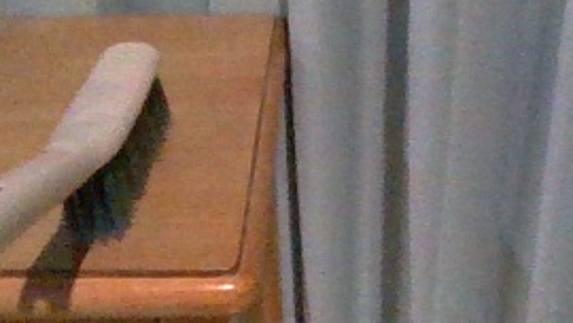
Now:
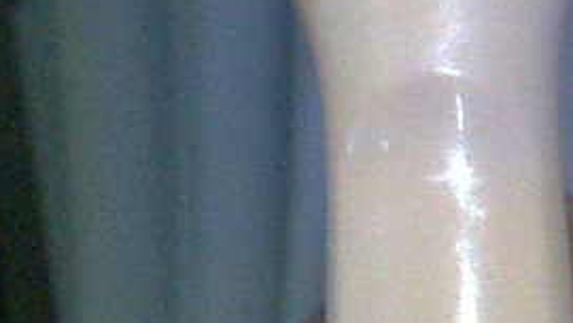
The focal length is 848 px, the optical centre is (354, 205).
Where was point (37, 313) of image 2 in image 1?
hidden
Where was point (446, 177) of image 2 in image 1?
out of view
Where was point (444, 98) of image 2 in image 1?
out of view
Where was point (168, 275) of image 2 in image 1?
hidden
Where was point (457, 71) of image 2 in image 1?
out of view
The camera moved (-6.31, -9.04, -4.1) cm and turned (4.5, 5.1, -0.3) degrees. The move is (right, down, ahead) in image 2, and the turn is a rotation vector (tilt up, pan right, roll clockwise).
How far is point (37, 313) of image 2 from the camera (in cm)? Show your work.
Same point in image 1: hidden, so can't triangulate
Depth ≈ 87.7 cm
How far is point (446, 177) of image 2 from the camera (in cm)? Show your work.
Same point in image 1: out of view, so can't triangulate
Depth ≈ 7.3 cm
